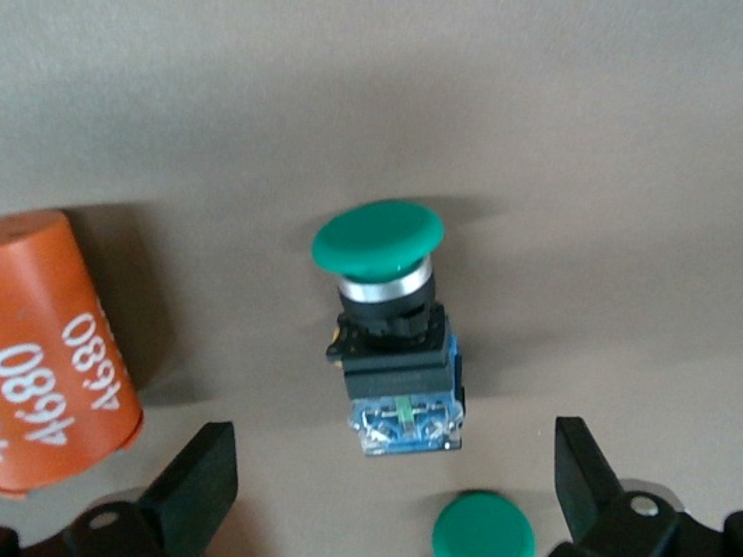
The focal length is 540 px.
Sliding the orange cylinder seen at (59, 403) over to the green-capped button seen at (374, 242) would move it in the image in this vertical direction: up.
To reach the orange cylinder seen at (59, 403), the green-capped button seen at (374, 242) would have to move horizontally in the image, toward the left.
